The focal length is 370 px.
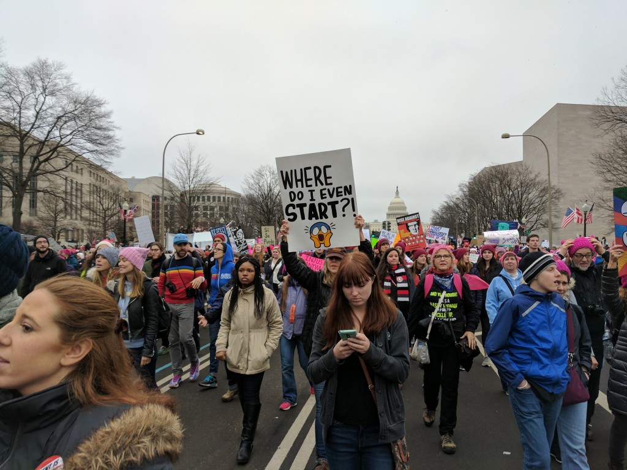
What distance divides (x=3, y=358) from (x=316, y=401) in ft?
8.96

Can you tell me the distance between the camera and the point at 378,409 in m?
2.23

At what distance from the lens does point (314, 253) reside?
8.35 metres

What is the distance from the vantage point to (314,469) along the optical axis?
11.6ft

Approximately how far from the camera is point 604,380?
19.5 ft

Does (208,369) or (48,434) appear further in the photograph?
(208,369)

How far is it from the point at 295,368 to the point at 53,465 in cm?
607

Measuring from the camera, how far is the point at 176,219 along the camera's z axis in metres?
40.2

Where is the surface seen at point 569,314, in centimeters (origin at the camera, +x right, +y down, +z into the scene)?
(218, 68, 315)

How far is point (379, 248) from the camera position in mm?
10703

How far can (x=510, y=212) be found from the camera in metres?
46.6

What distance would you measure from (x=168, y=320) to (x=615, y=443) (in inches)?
195

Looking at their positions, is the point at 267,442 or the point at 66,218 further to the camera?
the point at 66,218

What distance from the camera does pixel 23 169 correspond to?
1270 inches

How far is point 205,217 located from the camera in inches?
2023

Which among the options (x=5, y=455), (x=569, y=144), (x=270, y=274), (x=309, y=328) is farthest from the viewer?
(x=569, y=144)

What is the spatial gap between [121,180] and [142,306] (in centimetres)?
8295

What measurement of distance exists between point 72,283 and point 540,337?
3.18 metres

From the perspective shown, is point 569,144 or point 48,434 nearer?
point 48,434

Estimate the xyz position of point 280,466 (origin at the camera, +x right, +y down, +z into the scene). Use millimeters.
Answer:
(-330, 2291, 3648)

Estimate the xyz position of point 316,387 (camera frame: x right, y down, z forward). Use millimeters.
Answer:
(26, 1417, 3438)

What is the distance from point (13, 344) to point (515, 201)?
172 feet

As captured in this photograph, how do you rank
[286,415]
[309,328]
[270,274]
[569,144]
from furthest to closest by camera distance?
1. [569,144]
2. [270,274]
3. [286,415]
4. [309,328]
